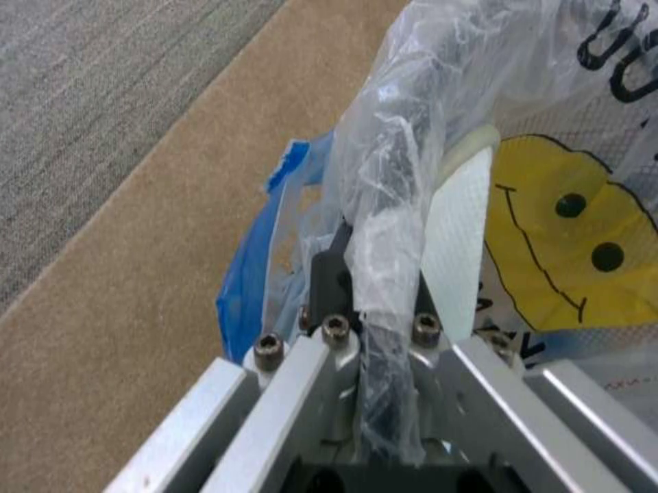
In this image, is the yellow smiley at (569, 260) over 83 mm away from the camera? Yes
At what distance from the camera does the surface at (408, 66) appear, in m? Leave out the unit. 0.118
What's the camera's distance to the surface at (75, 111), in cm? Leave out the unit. 50.7
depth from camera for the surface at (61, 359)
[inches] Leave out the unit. 14.3
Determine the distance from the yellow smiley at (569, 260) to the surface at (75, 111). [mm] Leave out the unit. 637
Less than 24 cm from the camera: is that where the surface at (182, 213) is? No
